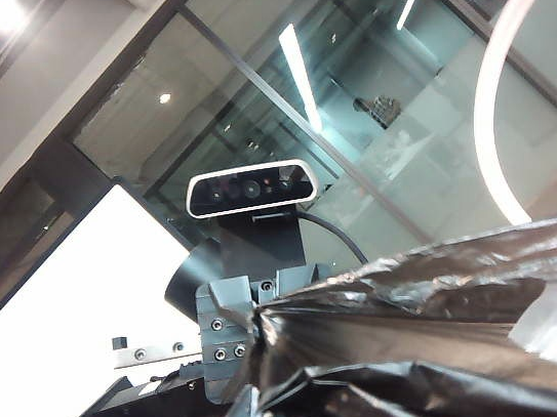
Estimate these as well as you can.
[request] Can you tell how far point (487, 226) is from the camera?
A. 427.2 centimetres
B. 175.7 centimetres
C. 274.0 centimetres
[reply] C
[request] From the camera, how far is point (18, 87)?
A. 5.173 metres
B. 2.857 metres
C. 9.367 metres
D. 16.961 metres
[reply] B
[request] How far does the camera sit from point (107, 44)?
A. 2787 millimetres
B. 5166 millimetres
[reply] A
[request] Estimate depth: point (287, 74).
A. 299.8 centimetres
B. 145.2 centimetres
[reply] A
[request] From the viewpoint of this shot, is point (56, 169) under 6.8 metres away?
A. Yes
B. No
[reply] A
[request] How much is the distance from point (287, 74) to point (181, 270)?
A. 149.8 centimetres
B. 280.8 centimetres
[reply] B
